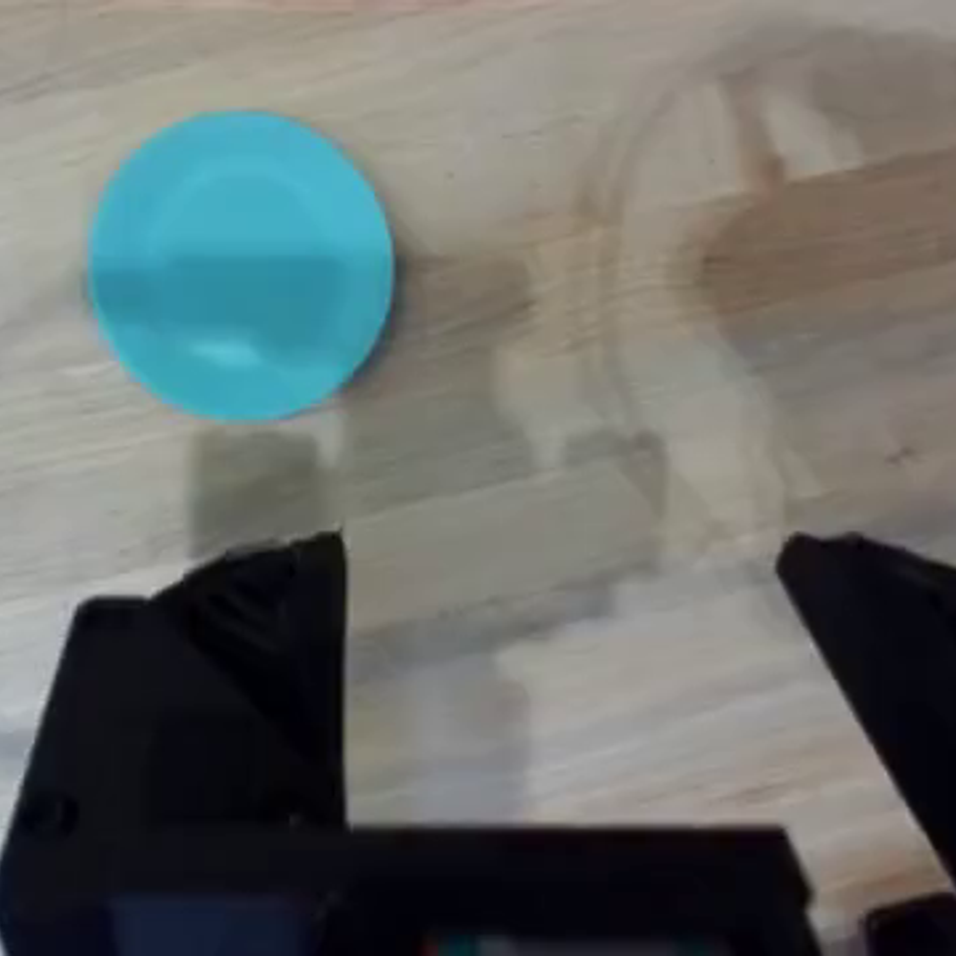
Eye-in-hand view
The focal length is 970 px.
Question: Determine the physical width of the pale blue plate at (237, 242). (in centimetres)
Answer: 11.5 cm

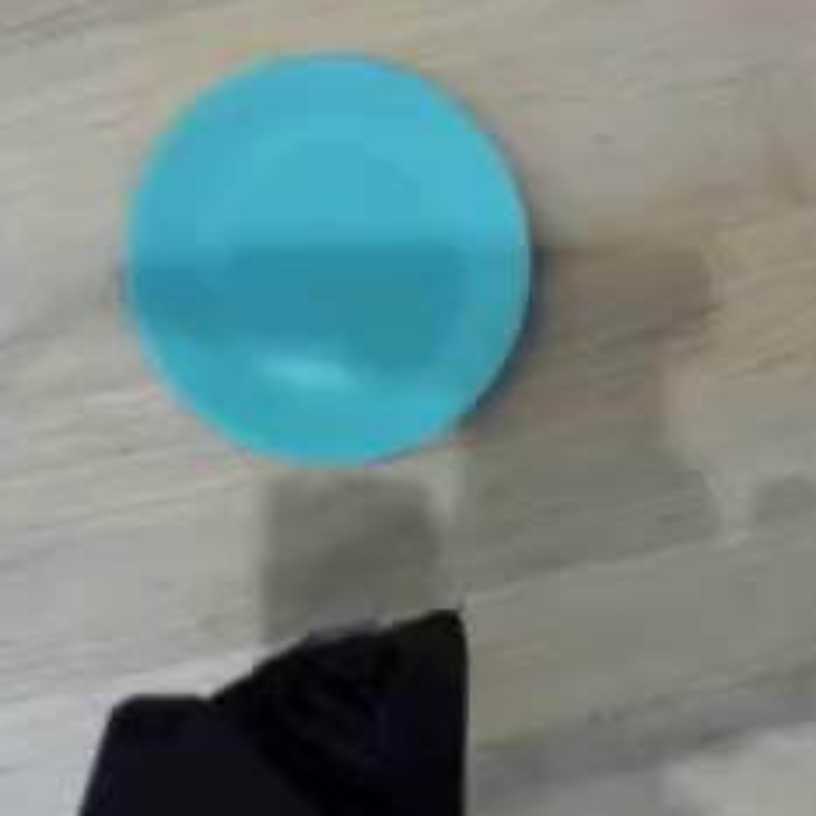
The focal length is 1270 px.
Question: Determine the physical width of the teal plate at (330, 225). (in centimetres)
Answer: 11.6 cm

